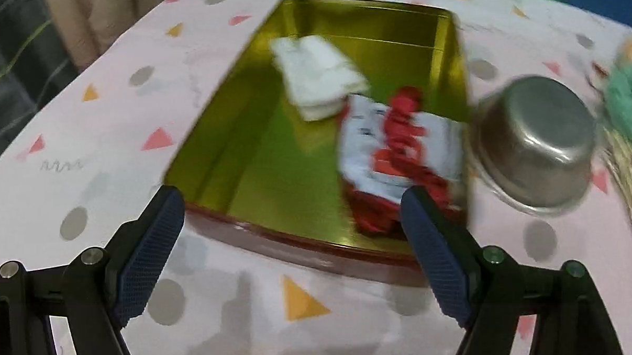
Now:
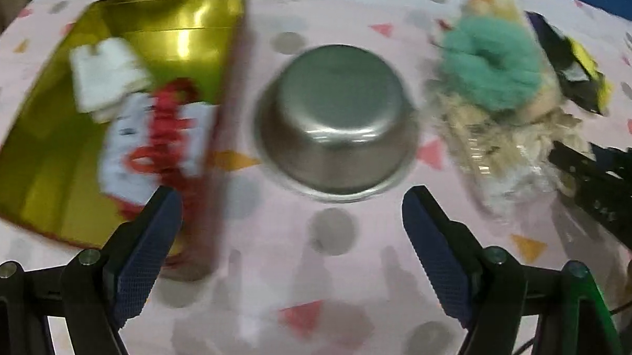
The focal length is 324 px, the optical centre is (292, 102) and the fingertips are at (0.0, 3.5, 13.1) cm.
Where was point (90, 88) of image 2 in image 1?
[302, 82]
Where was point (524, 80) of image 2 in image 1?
out of view
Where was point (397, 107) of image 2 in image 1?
[591, 135]
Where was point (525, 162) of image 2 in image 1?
out of view
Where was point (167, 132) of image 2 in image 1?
[405, 137]
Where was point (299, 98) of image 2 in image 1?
[524, 119]
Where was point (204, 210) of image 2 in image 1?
[467, 215]
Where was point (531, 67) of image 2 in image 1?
out of view
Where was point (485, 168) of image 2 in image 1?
out of view
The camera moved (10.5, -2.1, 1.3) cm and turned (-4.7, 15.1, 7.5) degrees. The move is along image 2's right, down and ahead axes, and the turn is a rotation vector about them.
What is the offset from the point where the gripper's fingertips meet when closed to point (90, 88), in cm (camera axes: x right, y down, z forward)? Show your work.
In image 1: (302, 82)
Lens distortion: too large to triangulate
Estimated depth ≈ 22.7 cm
Right of the camera ≈ -16.5 cm
Down from the camera ≈ -1.2 cm
Offset = (right, down, depth) - fingertips = (-16.5, -1.2, 22.7) - (0.0, 3.5, 13.1) = (-16.5, -4.7, 9.6) cm
Is that point where the fingertips would close? no
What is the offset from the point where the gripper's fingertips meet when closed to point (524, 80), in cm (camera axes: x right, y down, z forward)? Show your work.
In image 1: out of view, so can't triangulate
Estimated depth ≈ 19.6 cm
Right of the camera ≈ 17.4 cm
Down from the camera ≈ -1.7 cm
Offset = (right, down, depth) - fingertips = (17.4, -1.7, 19.6) - (0.0, 3.5, 13.1) = (17.4, -5.2, 6.5) cm
Is that point where the fingertips would close? no
